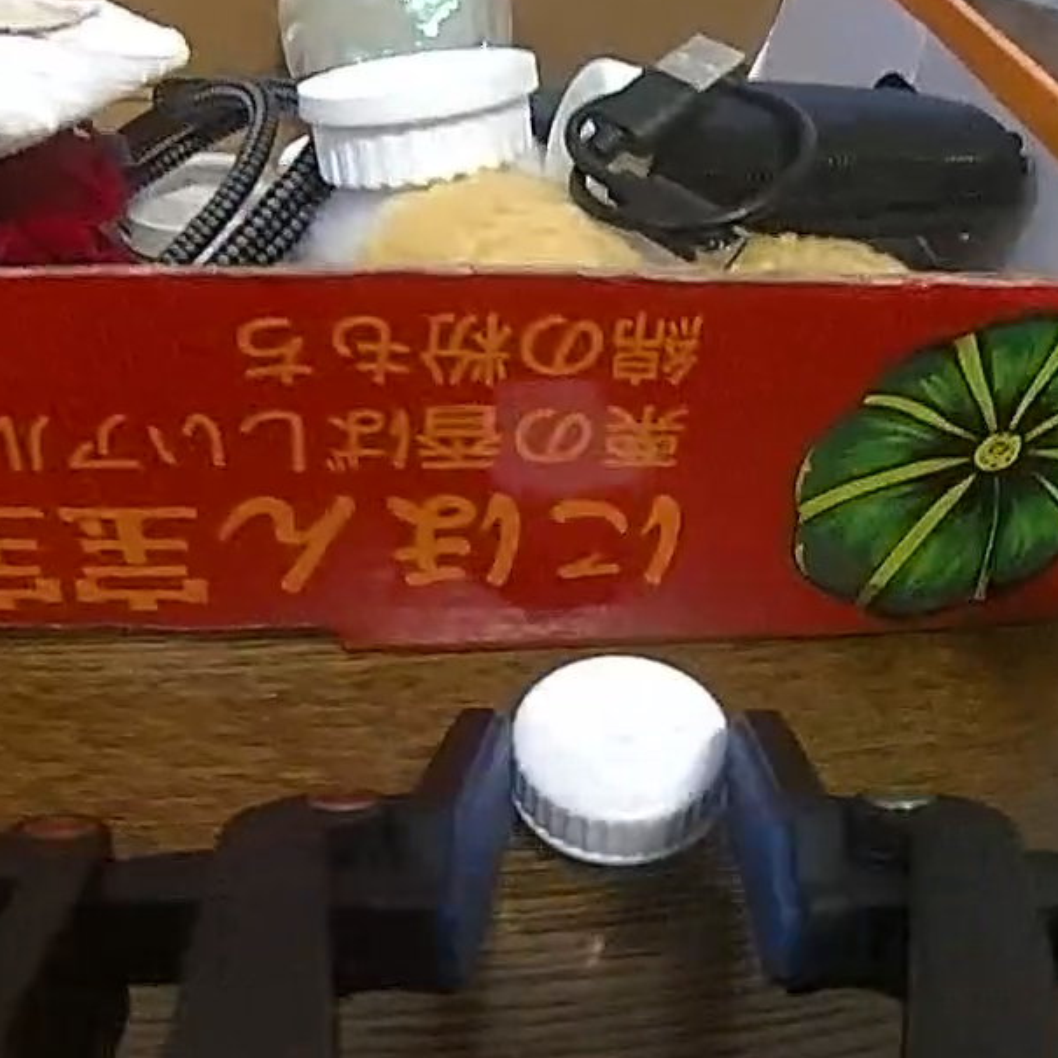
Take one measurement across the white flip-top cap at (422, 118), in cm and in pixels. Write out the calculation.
Physical span ≈ 3.7 cm
Opposite edges: (311, 136), (529, 101)
Apparent span = sqrt((529 - 311)^2 + (136 - 101)^2) = 221 px
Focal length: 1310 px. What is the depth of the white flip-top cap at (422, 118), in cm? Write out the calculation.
Distance from the camera = focal length * physical span / apparent span = 1310 * 3.7 / 221 = 21.9 cm
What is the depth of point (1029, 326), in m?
0.178
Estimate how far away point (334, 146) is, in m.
0.213
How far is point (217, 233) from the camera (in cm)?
22.6
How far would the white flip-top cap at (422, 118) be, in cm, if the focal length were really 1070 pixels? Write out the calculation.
Distance from the camera = focal length * physical span / apparent span = 1070 * 3.7 / 221 = 17.9 cm
